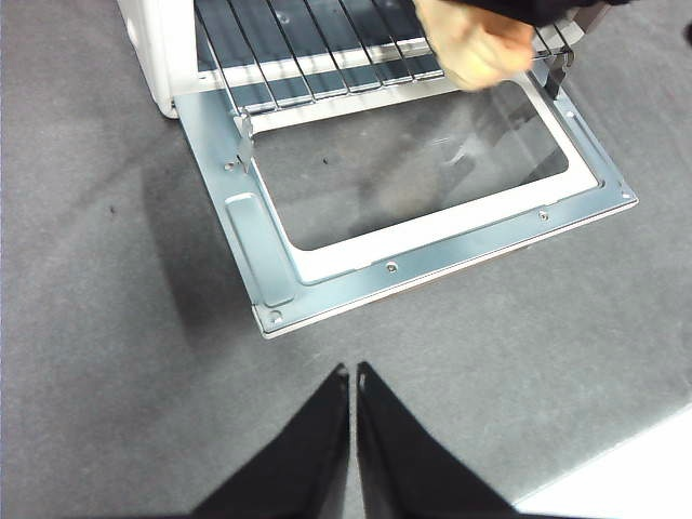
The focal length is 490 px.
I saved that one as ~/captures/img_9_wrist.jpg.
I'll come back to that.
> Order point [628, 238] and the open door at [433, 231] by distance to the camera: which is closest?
the open door at [433, 231]
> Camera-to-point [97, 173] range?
approximately 317mm
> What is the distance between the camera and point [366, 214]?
approximately 353mm
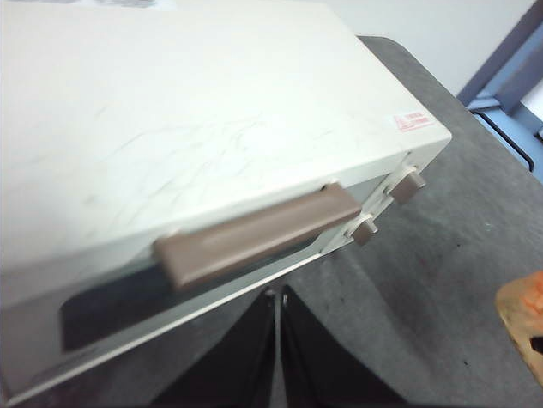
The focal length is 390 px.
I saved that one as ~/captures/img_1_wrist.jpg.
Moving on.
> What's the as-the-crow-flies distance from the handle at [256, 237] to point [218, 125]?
approximately 75mm
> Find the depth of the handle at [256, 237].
approximately 214mm
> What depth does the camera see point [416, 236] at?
approximately 571mm
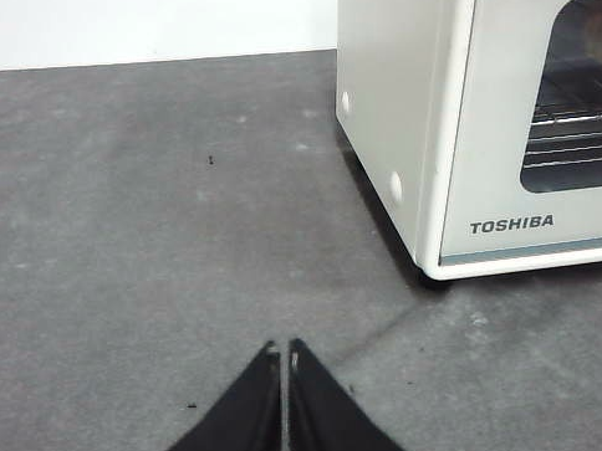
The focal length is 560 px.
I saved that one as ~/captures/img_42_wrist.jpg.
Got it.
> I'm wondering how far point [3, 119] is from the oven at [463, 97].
approximately 470mm
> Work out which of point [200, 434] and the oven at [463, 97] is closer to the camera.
point [200, 434]
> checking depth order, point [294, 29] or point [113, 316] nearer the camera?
point [113, 316]
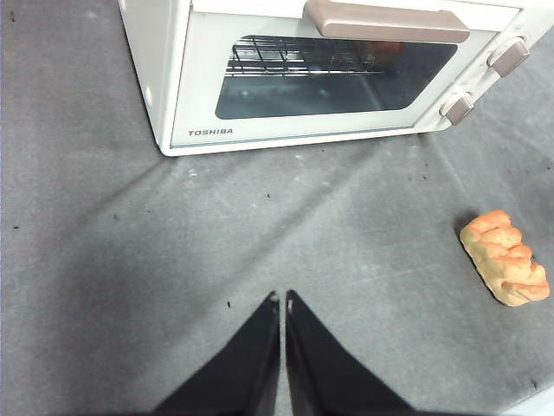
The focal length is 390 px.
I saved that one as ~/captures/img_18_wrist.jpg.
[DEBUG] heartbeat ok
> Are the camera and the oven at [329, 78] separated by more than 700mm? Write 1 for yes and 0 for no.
0
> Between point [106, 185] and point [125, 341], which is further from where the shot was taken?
point [106, 185]
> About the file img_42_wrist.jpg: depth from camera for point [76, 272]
approximately 335mm
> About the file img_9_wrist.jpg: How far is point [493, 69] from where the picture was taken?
approximately 271mm
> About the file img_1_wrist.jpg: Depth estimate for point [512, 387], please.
approximately 460mm
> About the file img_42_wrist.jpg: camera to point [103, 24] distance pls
approximately 640mm
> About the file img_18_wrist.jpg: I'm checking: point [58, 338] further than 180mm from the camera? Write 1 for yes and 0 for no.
1
